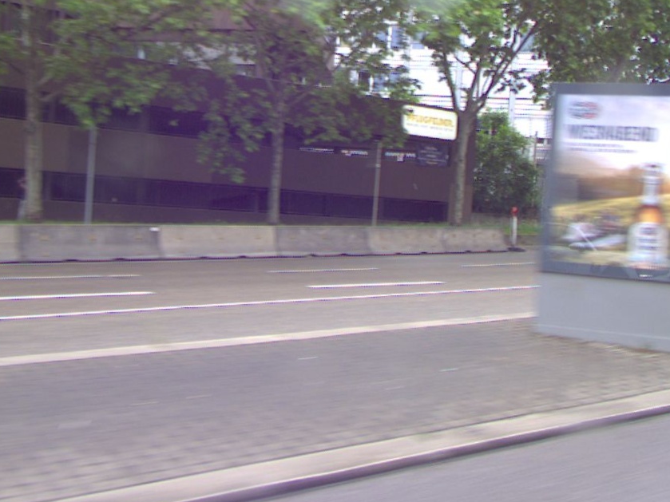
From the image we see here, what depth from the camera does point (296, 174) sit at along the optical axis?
3271 centimetres

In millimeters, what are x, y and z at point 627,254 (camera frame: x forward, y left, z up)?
(8536, -2984, -31)

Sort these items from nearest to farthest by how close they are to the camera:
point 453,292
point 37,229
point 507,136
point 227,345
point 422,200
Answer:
point 227,345 < point 453,292 < point 37,229 < point 507,136 < point 422,200

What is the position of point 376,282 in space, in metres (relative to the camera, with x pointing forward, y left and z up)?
(13.55, -0.67, -0.50)

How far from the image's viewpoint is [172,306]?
9466mm

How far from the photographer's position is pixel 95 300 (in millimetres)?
9872

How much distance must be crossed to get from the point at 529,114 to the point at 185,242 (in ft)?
146

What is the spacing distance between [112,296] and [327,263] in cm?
723

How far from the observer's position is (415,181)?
1441 inches

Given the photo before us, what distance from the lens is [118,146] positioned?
27.9 metres

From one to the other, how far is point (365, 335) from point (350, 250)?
1509 cm

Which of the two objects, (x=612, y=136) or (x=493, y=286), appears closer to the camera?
(x=612, y=136)

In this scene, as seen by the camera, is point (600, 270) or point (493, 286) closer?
point (600, 270)

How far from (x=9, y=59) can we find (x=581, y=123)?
17649 mm

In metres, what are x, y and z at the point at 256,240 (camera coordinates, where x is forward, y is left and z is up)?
(20.84, 2.12, 0.26)

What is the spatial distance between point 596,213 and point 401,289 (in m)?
4.40

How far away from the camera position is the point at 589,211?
8.59 m

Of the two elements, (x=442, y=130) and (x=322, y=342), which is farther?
(x=442, y=130)

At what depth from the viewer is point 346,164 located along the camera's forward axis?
3418cm

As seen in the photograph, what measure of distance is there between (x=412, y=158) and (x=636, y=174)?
28.1 meters

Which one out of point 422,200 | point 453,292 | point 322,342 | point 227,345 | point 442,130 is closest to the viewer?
point 227,345

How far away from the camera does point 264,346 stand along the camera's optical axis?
268 inches

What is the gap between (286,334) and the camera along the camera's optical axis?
7136 mm
